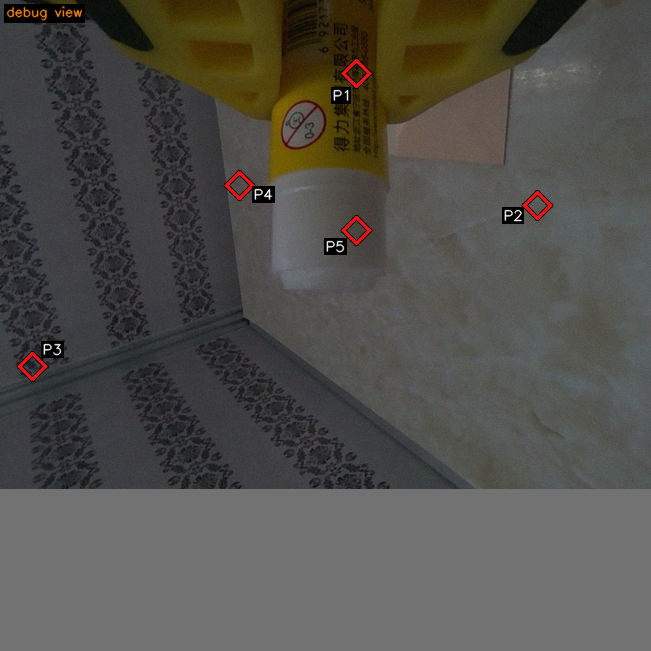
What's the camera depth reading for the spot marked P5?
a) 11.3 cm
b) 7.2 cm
b
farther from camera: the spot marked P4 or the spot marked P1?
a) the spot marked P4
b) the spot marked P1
a
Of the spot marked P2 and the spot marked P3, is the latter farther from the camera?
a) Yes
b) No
a
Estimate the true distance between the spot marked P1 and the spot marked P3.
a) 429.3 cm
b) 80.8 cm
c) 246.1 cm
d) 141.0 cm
b
